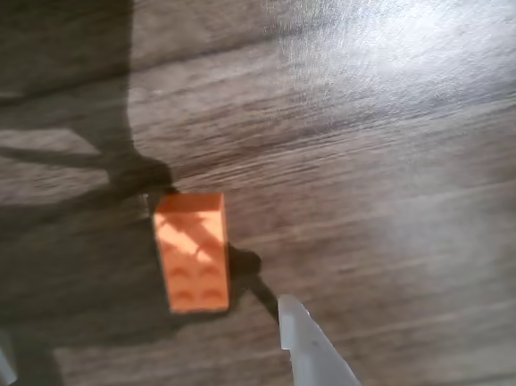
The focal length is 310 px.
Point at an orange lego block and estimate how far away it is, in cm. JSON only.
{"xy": [189, 225], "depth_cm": 7.4}
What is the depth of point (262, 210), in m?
0.085
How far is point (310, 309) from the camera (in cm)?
10.1
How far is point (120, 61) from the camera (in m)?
0.069
